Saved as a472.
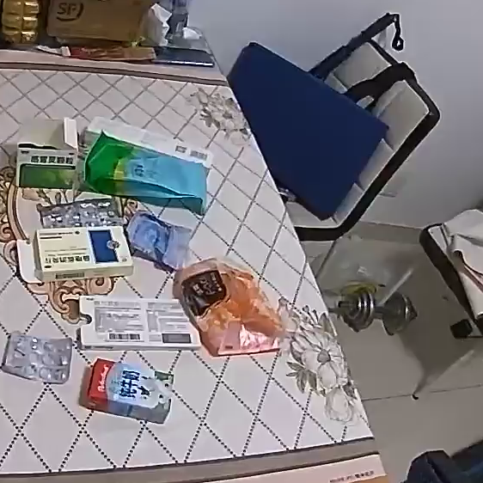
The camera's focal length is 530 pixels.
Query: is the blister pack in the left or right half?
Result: left
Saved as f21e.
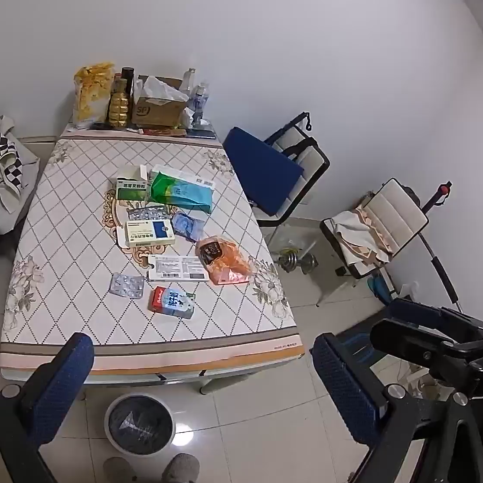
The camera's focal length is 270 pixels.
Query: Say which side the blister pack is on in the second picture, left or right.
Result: left
